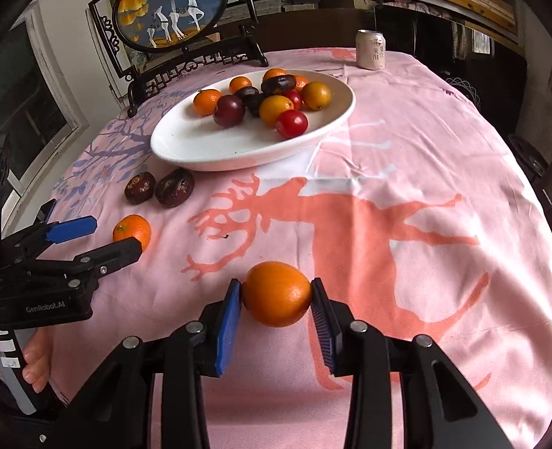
What's the z-distance of the spot at (155, 353) from the camera (centimeters)? Leave out the unit.
=> 6.2
What's the z-distance of the spot at (190, 281) from the camera (centimeters)? Leave out the unit.
=> 15.1
What's the z-distance of the spot at (277, 286) from the camera (centimeters)? Leave out the unit.
=> 10.5
What's the z-distance of the spot at (146, 242) from the camera (centimeters)? Leave out the unit.
=> 16.4
What's the z-distance of the spot at (233, 115) from the camera (centimeters)? Leave out the unit.
=> 23.7
What's the z-distance of the spot at (455, 172) from the camera (centimeters)? Leave out the unit.
=> 16.0
